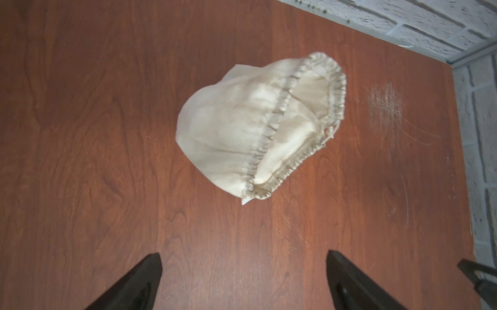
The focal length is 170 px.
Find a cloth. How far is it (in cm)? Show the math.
Position in the image: (256, 122)
Edge pixels: (201, 172), (329, 57)
Apparent size = sqrt((329 - 201)^2 + (172 - 57)^2) = 172 px
Physical size: about 13.8 cm
Distance from the camera = focal length * physical size / apparent size = 170 * 13.8 / 172 = 13.6 cm
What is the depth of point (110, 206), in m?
0.23
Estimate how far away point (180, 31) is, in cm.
29.1
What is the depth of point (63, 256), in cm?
21.5
